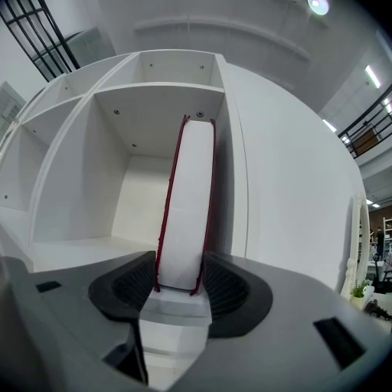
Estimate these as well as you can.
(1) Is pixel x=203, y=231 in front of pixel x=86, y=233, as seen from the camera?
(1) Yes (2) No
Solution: 1
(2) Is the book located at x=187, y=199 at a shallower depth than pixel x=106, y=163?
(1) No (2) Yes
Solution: 2
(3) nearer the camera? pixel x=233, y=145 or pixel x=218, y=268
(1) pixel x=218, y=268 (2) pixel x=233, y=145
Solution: 1
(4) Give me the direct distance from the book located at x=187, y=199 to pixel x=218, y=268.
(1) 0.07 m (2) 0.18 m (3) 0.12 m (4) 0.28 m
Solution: 1
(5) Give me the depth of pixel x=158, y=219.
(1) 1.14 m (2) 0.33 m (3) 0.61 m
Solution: 2
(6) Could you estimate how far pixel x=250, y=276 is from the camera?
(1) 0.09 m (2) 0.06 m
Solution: 2
